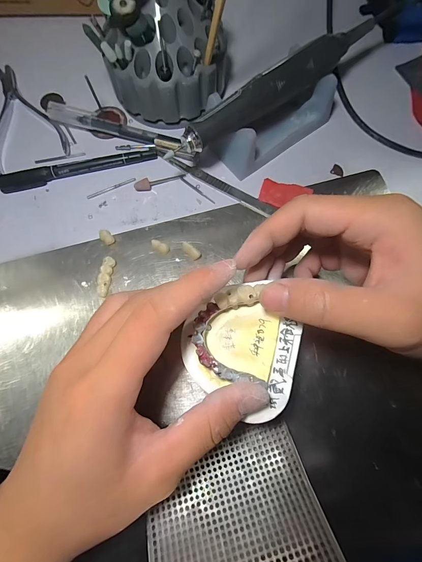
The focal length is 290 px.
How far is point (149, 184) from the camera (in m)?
0.25
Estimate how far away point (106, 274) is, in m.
0.22
